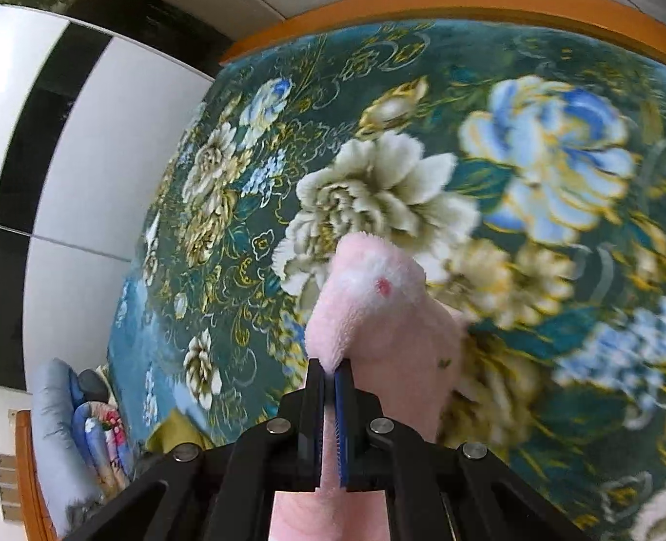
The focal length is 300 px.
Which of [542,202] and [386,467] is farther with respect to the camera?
[542,202]

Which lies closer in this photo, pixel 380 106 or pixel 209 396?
pixel 380 106

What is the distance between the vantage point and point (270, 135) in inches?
22.49

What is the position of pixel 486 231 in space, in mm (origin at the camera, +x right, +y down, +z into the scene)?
(152, -40, 270)

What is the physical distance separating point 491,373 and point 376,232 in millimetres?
206

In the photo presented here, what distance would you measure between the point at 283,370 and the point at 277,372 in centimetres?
1.4

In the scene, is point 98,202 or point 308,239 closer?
point 308,239

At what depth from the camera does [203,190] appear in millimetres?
738

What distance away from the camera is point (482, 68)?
0.964ft

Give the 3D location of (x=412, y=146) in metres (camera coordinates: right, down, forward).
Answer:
(0.099, -0.155, 0.346)

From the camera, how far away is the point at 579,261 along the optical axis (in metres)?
0.203

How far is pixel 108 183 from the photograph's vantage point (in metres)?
1.147

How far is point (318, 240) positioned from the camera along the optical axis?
41.6 cm

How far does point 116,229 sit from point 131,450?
1078mm

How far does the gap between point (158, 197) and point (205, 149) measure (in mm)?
402

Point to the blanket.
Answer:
[538, 178]

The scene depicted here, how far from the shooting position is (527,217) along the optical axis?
243 mm

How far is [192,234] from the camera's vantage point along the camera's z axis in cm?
71.4

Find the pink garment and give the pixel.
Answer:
(368,305)
